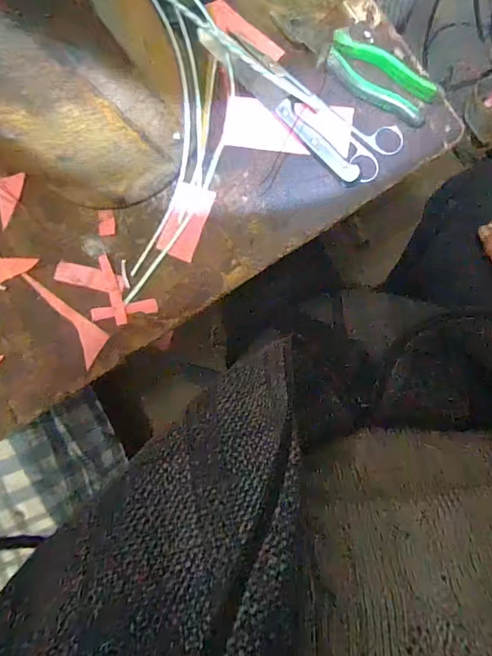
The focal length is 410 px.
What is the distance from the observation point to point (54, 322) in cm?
48.4

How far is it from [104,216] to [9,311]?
0.153 m

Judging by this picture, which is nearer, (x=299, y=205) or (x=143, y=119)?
(x=143, y=119)

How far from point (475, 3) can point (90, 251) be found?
1.096 meters

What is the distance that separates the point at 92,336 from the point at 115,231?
0.117 metres

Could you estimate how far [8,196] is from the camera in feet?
1.535

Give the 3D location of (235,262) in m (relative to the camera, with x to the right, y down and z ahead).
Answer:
(-0.010, -0.075, 0.435)

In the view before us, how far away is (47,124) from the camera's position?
28.6 cm

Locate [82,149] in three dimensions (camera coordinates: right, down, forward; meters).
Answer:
(-0.133, -0.151, 0.334)

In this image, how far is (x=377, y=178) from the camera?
1.316ft

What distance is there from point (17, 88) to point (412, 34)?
1050 millimetres

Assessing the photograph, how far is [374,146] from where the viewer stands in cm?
39.6

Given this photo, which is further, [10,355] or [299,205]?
[10,355]

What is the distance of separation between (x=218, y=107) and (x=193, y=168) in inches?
2.95

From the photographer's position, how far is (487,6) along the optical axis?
855mm

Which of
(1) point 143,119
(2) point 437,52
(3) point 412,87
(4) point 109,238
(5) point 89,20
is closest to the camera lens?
(5) point 89,20

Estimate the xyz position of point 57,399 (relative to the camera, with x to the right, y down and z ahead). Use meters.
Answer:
(-0.202, 0.070, 0.485)

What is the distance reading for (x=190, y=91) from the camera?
1.304ft

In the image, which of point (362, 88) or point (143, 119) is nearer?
point (143, 119)

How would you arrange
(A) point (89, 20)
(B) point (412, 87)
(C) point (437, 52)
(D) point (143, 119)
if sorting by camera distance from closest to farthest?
(A) point (89, 20) < (D) point (143, 119) < (B) point (412, 87) < (C) point (437, 52)

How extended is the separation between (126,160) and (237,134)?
120 mm

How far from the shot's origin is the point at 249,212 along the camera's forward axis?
43.1 cm

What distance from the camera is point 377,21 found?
0.385 m
